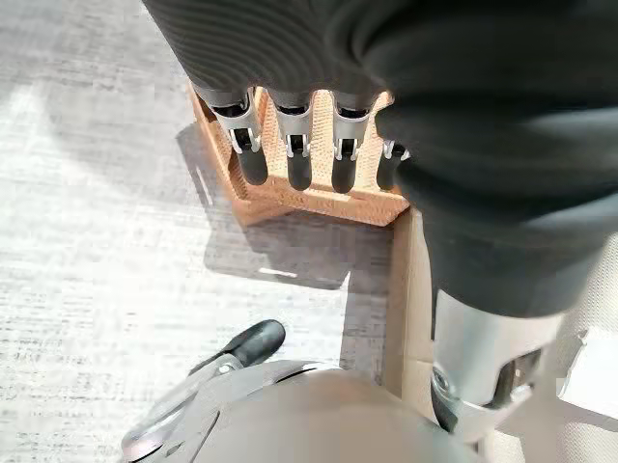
The spot at (554, 439) is at a depth of 27.9 cm.
The depth at the spot at (137, 213) is 56.8 cm.
Ranking the spot at (581, 99) and the spot at (250, 102) by depth, the farther comes out as the spot at (250, 102).
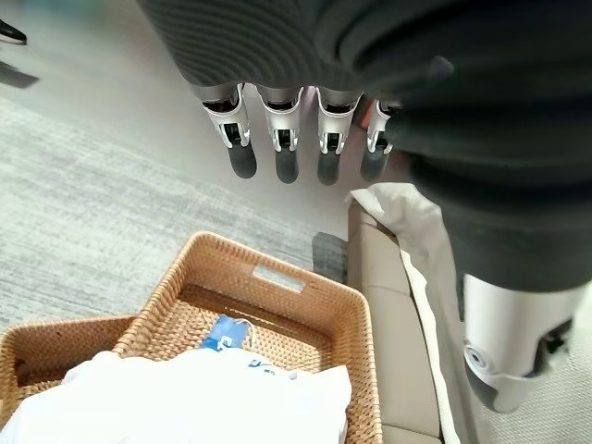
The spot at (289, 62) is at a depth of 7.0 cm.
The depth at the spot at (291, 373) is 33.7 cm.
Ranking the spot at (243, 237) and the spot at (227, 295) by depth, the farther comes out as the spot at (243, 237).
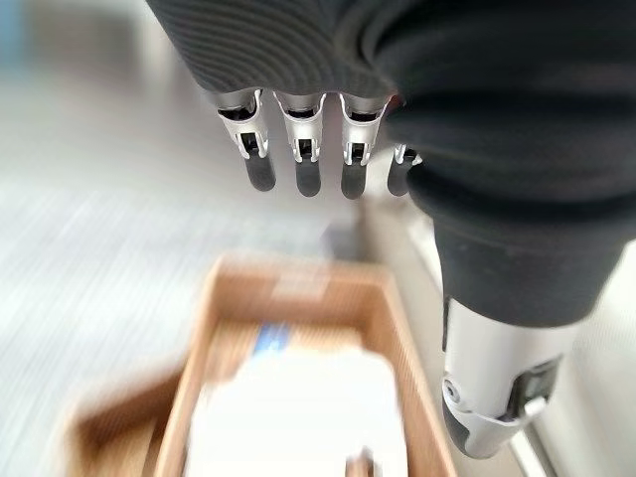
The spot at (519, 451) is at a depth of 30.6 cm.
The depth at the spot at (427, 182) is 6.3 cm.
Ranking the spot at (158, 286) and the spot at (55, 349) by depth, the farther comes out as the spot at (158, 286).
